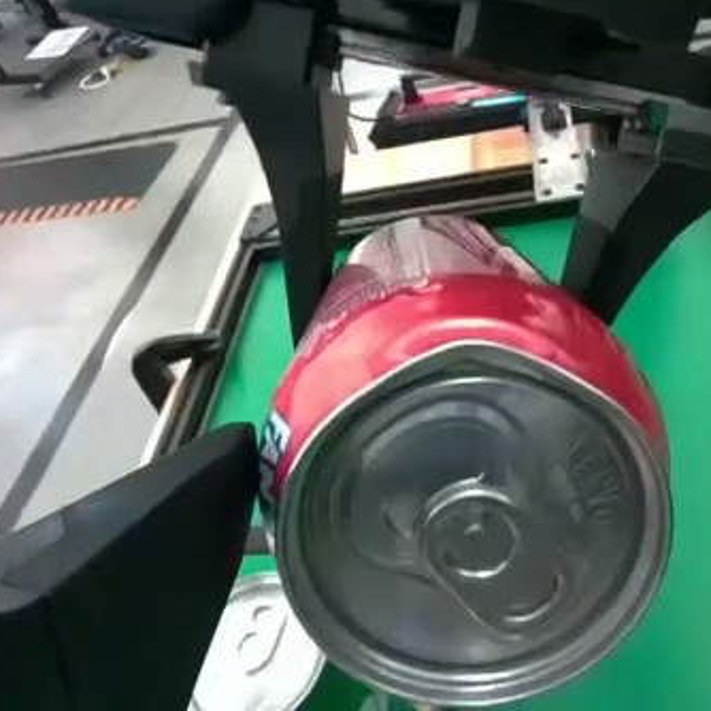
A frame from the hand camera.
Give the depth of the red can @ (463, 503) relative to the camera. Report lengths in centimeters. Number only.
Answer:
10
